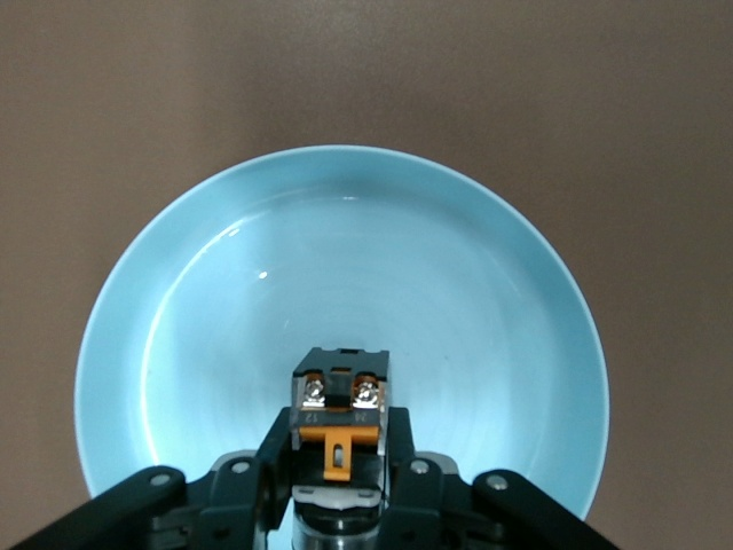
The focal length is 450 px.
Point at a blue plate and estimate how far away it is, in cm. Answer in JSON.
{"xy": [326, 246], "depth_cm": 16.3}
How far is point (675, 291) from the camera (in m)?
0.171
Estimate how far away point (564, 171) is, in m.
0.168
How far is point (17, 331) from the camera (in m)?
0.175
